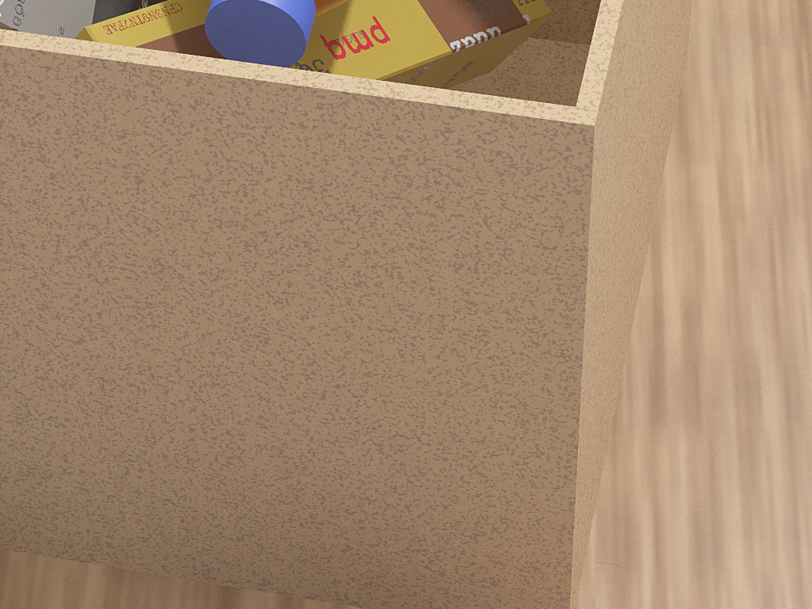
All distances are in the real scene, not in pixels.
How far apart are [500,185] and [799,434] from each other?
231mm

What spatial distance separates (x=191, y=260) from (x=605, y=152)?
11.5 cm

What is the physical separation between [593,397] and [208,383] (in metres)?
0.110

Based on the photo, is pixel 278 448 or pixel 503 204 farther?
pixel 278 448

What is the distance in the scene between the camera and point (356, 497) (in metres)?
0.812

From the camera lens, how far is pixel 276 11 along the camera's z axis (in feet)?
2.615

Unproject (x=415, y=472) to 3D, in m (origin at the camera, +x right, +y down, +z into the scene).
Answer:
(0.003, 0.048, 0.797)

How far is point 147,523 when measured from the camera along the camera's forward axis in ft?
2.769

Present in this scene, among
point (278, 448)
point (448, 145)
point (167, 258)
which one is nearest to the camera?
point (448, 145)

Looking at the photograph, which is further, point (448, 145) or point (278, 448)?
point (278, 448)

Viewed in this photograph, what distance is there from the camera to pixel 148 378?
0.790 meters

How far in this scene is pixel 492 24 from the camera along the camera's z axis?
915 mm

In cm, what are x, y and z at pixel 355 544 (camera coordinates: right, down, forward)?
(-1.5, 7.1, 83.0)

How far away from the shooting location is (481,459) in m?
0.787

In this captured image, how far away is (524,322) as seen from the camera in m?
0.739

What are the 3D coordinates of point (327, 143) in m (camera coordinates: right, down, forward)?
(-0.020, -0.040, 0.703)

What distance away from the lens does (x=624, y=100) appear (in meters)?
0.758

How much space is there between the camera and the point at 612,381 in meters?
0.872

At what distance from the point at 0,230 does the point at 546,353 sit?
15.1cm

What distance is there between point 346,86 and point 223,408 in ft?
0.454

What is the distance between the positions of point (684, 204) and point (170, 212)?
27.7cm

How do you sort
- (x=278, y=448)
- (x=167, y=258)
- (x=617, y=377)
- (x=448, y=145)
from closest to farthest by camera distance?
1. (x=448, y=145)
2. (x=167, y=258)
3. (x=278, y=448)
4. (x=617, y=377)

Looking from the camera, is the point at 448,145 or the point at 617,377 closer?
the point at 448,145
